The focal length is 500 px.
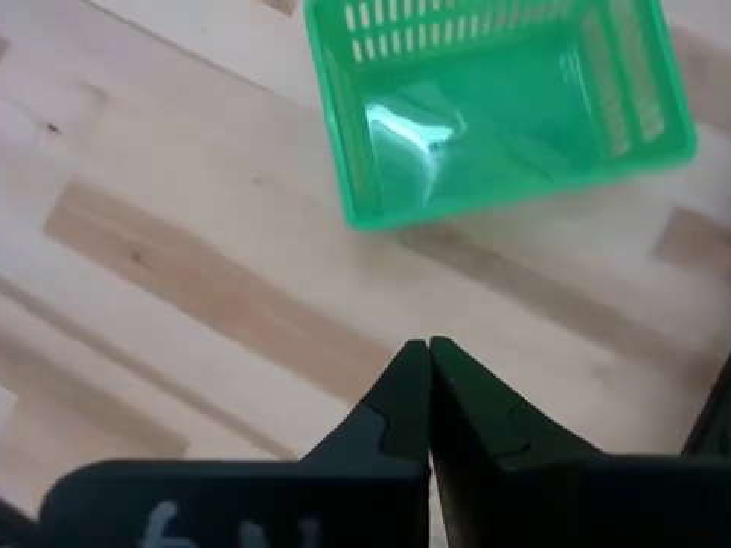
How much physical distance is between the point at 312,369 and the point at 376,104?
0.491 feet

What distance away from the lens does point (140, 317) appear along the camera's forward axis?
0.912ft

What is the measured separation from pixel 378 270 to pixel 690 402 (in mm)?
176

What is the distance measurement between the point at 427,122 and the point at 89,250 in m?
0.204

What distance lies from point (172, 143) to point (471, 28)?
17.6 cm

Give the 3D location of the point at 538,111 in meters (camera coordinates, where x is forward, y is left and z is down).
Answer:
(0.265, -0.094, -0.088)

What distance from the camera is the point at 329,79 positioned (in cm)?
22.4

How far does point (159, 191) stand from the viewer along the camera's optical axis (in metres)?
0.282

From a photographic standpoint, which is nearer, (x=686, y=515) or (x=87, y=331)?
(x=686, y=515)

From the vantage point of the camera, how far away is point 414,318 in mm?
264

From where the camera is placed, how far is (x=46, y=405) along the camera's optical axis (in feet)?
0.917

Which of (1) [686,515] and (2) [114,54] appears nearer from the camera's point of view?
(1) [686,515]

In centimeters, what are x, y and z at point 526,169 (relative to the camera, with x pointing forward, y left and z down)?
(26.3, -8.7, -5.6)

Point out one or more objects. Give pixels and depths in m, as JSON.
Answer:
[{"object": "angled green basket", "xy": [495, 99], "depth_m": 0.267}]

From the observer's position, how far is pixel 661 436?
0.248 meters

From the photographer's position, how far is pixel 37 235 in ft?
0.942

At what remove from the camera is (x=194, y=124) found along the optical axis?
0.283 m

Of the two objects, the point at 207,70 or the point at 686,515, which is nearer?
the point at 686,515
